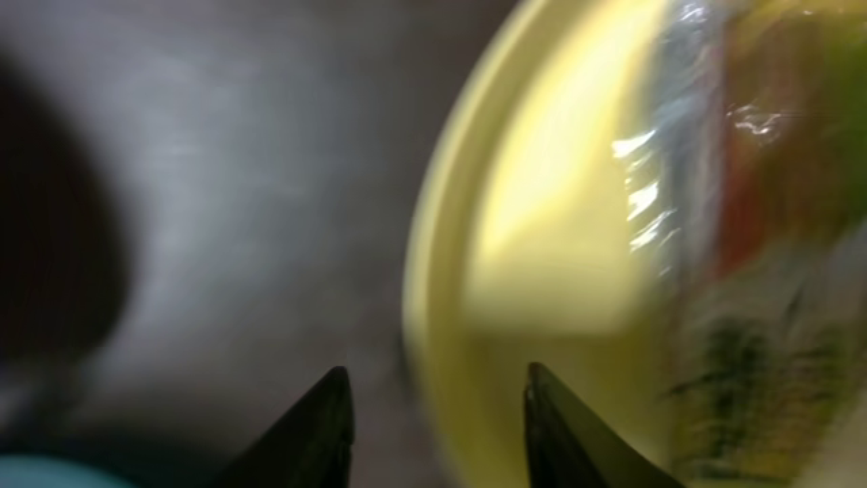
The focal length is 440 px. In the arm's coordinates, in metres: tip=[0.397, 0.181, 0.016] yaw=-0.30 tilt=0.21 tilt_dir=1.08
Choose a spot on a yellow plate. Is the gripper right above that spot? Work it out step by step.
Yellow plate: at (529, 279)
Spot straight below the gripper: (425, 352)
Error right in the picture ≈ 0.025 m
Error up in the picture ≈ 0.022 m
Picture right, in the arm's axes = (cos(yaw), sin(yaw)) = (cos(-0.30), sin(-0.30)) = (0.955, -0.296)
Picture up, in the arm's axes = (-sin(yaw), cos(yaw)) = (0.296, 0.955)
Move = error right × picture right + error up × picture up = 0.025 × (0.955, -0.296) + 0.022 × (0.296, 0.955) = (0.030, 0.014) m
New position = tip + move = (0.397, 0.181) + (0.030, 0.014) = (0.427, 0.195) m
Length of the move = √(0.030² + 0.014²) = 0.033 m
Lined up (within 0.02 m)? 0.033 ≥ 0.02, so no
